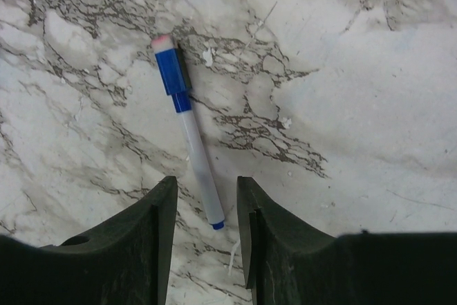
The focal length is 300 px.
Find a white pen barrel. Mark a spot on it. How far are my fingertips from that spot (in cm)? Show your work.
Where the fingertips would meet: at (207, 182), depth ≈ 14.9 cm
White pen barrel: at (198, 156), depth ≈ 17.0 cm
Forward = object depth - fingertip depth = 17.0 - 14.9 = 2.1 cm
Right of the fingertips ≈ -0.6 cm
Down from the fingertips ≈ -1.2 cm
Distance = sqrt(forward^2 + right^2 + down^2) = sqrt(2.1^2 + (-0.6)^2 + (-1.2)^2) = 2.5 cm
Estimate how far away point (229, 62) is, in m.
0.162
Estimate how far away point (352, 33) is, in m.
0.148
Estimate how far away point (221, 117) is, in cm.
16.9
